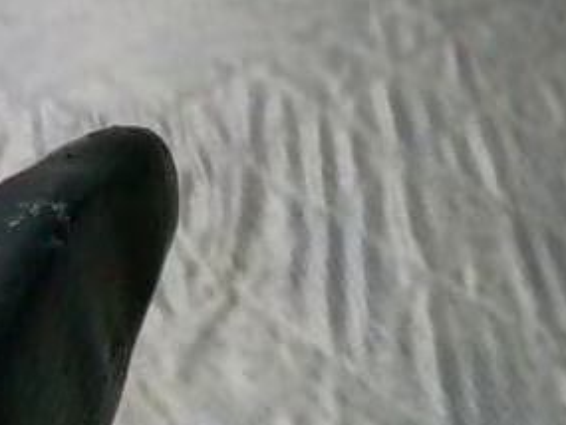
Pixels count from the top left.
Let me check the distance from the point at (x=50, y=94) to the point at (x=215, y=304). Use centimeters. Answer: 28.9 cm
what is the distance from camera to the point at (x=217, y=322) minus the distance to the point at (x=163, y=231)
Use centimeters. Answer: 42.9 cm
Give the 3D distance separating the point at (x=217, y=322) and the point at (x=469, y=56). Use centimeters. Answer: 38.1 cm
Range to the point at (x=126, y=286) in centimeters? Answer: 9.1 cm
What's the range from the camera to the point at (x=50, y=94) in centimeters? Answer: 72.3 cm
